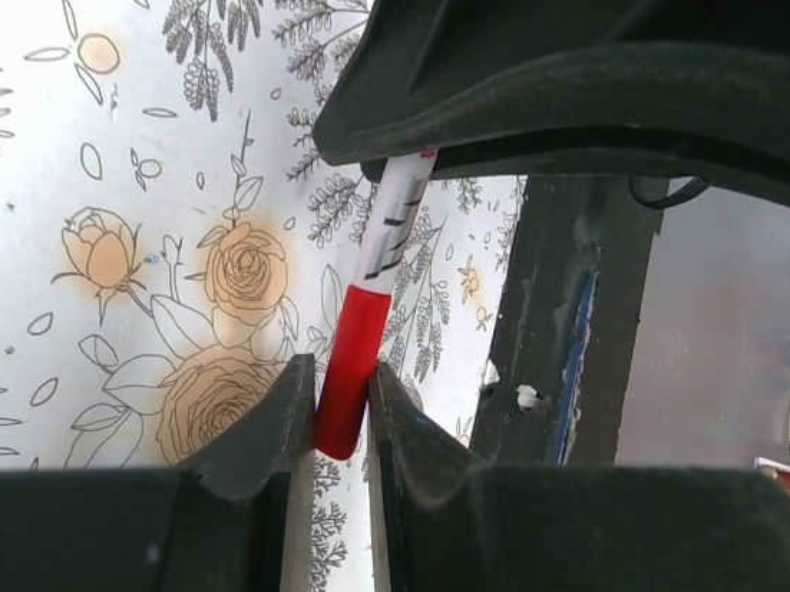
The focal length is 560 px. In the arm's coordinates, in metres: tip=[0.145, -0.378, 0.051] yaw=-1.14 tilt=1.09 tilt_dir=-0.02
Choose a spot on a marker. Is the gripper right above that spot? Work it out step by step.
Marker: pixel (367, 300)
Where the gripper would land: (290, 364)
Offset right in the picture ≈ -0.010 m, ignoring height (the point only appears right of the landing spot because of the viewpoint)
Offset up in the picture ≈ 0.018 m
Picture right, in the arm's axes = (cos(yaw), sin(yaw)) = (cos(-1.14), sin(-1.14)) = (0.418, -0.909)
Picture up, in the arm's axes = (-sin(yaw), cos(yaw)) = (0.909, 0.418)
Move = offset right * picture right + offset up * picture up = -0.010 * (0.418, -0.909) + 0.018 * (0.909, 0.418) = (0.012, 0.017) m
New position = tip + move = (0.145, -0.378) + (0.012, 0.017) = (0.157, -0.361) m
Distance to move = sqrt(0.012^2 + 0.017^2) = 0.021 m
Lined up (within 0.02 m)? 0.021 >= 0.02, so no
